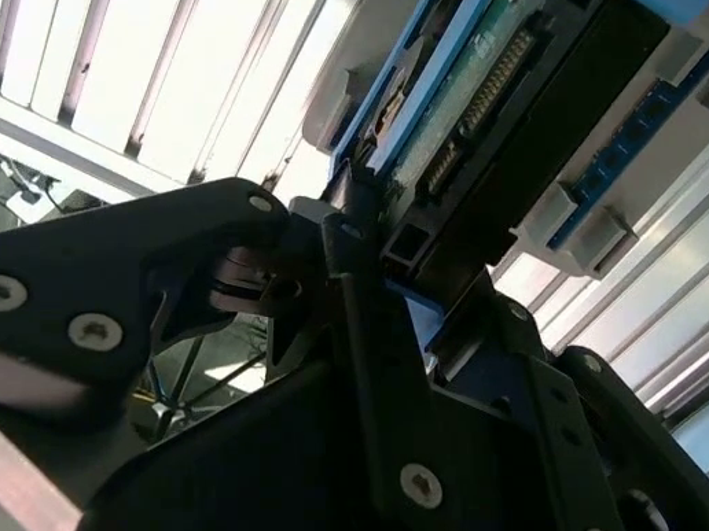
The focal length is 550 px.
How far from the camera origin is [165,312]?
94 millimetres

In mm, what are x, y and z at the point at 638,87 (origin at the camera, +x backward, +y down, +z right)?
(-287, -97, 153)

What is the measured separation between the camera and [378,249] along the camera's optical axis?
0.116 m

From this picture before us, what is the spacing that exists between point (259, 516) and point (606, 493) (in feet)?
0.168

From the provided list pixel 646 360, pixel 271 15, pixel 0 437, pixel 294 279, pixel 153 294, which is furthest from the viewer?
pixel 646 360

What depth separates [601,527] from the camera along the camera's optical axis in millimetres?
73

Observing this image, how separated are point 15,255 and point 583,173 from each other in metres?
0.303

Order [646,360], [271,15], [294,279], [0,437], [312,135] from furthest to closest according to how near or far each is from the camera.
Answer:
1. [646,360]
2. [312,135]
3. [271,15]
4. [294,279]
5. [0,437]

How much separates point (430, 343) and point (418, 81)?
0.242ft

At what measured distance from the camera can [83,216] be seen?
85 millimetres

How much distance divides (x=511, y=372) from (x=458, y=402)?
15mm

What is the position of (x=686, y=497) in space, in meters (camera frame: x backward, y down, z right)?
(-0.092, 0.040, 0.057)

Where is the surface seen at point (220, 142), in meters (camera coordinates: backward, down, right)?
(-0.323, -0.073, -0.079)

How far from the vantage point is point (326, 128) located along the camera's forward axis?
290mm

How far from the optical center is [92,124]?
0.318 m

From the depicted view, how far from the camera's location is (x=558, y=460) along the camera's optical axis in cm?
7.9

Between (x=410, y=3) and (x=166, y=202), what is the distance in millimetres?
217

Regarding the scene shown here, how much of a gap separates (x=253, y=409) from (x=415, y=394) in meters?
0.023

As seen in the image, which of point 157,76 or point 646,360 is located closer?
point 157,76

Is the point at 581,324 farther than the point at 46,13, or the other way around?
the point at 581,324

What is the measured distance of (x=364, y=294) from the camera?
9.5cm

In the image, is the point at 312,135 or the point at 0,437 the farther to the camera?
the point at 312,135

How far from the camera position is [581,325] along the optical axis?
1.279 feet
